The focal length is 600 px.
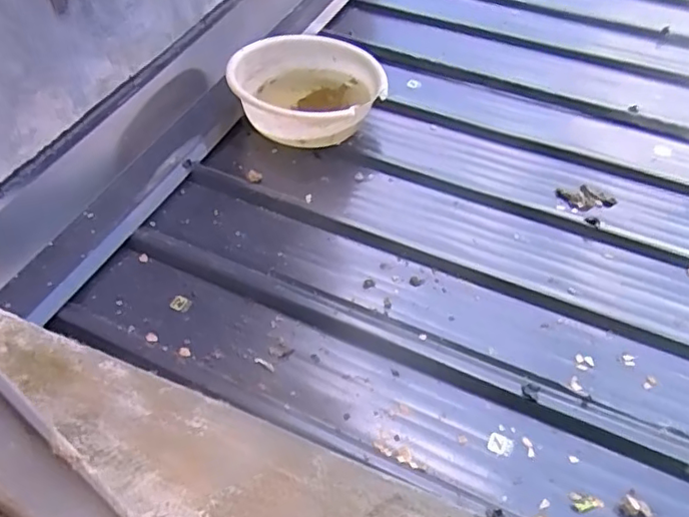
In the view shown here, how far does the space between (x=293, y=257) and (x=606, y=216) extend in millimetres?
645

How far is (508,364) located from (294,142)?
0.664 metres

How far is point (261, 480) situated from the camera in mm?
356

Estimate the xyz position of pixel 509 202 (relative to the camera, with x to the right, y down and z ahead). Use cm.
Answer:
(34.4, -11.7, 127.6)

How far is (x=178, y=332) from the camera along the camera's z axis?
103.8 centimetres

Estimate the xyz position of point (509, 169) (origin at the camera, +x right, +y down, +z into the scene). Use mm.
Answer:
(365, -198, 1354)

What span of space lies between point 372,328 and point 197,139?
61.2 centimetres

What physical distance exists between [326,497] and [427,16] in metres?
1.752

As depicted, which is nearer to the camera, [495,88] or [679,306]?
[679,306]

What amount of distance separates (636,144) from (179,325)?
1105mm

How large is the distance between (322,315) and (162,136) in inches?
22.90

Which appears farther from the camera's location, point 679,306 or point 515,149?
point 515,149

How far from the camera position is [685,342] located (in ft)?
3.545

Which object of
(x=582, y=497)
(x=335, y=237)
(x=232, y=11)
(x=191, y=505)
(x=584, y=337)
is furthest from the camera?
(x=232, y=11)

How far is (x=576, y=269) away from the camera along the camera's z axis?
1.170 meters

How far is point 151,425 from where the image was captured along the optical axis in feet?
1.266

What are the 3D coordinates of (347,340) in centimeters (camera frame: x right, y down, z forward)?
(0.3, 14.0, 103.0)

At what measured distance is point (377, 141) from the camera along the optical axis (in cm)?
137.2

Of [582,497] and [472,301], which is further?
[472,301]

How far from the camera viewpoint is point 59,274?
1.105m

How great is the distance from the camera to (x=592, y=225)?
1.237 meters

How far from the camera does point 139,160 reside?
50.60 inches

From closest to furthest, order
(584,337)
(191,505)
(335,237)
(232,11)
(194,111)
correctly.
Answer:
(191,505) → (584,337) → (335,237) → (194,111) → (232,11)
